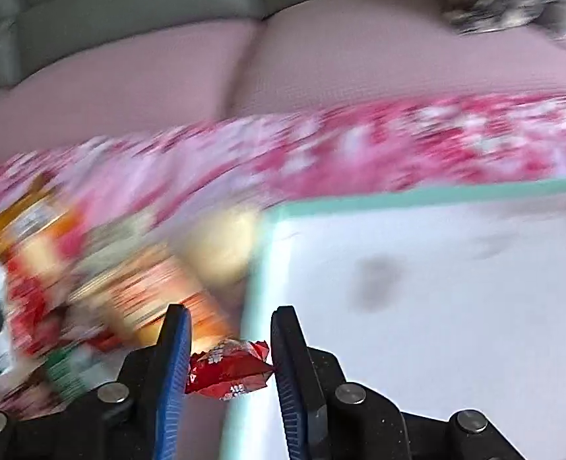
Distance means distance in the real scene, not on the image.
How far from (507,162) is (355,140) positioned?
0.15 metres

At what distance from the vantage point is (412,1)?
656mm

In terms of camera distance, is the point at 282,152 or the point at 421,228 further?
the point at 282,152

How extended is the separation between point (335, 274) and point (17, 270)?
0.25m

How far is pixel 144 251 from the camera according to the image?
0.881 feet

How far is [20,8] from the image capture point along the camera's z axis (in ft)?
3.22

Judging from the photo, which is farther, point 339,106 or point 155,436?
point 339,106

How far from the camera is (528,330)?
21.1cm

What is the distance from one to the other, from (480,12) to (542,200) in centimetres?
38.6

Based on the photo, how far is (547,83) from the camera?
413 millimetres

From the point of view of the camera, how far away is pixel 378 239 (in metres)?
0.29

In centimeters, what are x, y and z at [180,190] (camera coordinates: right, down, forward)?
(-9.8, -3.8, 37.8)

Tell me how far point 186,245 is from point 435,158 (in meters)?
0.23

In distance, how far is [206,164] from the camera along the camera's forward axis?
0.40 meters

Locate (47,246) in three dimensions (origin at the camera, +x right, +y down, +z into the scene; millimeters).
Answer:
(-209, 17, 319)

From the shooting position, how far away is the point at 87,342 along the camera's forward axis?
0.24m

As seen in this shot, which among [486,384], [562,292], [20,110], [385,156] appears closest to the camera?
[486,384]

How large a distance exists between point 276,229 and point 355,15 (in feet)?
1.82

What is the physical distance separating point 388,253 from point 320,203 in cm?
6.0

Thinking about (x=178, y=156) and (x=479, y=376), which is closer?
(x=479, y=376)

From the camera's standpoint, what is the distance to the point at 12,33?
0.98 metres

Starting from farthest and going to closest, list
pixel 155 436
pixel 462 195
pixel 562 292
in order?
pixel 462 195 > pixel 562 292 > pixel 155 436

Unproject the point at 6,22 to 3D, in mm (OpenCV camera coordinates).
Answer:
(-890, -684, 974)
